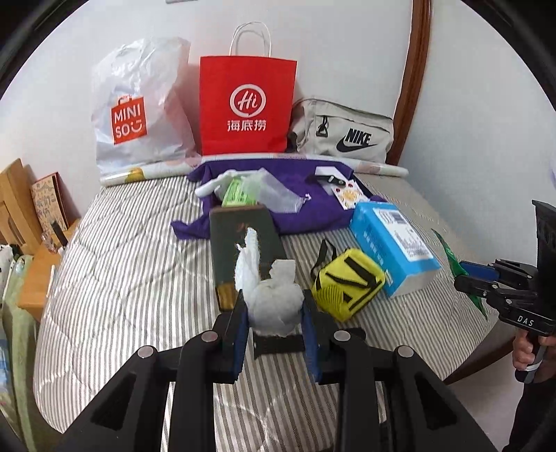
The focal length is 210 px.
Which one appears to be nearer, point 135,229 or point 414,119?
point 135,229

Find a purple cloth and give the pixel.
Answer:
(306, 205)

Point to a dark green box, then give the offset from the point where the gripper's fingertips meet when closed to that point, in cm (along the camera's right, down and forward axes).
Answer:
(227, 249), offset (-4.9, -2.6, 9.0)

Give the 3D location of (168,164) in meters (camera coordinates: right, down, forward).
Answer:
(-0.235, -0.171, 0.409)

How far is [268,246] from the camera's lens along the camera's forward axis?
0.230m

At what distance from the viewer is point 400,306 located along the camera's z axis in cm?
26.2

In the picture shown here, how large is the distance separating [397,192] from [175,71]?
640mm

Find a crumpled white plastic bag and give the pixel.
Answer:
(273, 299)

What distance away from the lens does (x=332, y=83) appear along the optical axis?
1.729ft

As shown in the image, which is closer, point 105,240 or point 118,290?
point 118,290

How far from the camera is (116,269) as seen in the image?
0.813 ft

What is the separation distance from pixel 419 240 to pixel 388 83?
0.668 meters

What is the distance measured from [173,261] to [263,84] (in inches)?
16.90

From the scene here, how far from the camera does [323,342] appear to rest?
73 millimetres

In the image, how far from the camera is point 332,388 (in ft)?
0.591

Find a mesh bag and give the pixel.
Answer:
(275, 191)

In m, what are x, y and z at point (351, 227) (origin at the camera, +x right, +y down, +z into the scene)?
(0.135, -0.025, 0.357)

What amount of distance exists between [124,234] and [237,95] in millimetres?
383

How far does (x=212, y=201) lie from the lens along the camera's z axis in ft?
1.063

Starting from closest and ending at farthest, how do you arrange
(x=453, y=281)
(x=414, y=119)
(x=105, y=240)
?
(x=105, y=240), (x=453, y=281), (x=414, y=119)

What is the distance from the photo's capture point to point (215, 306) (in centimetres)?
23.7

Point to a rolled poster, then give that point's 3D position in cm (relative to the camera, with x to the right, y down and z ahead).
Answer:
(146, 172), at (-28.5, -15.3, 39.6)

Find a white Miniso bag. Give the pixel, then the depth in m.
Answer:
(139, 111), 0.313 m
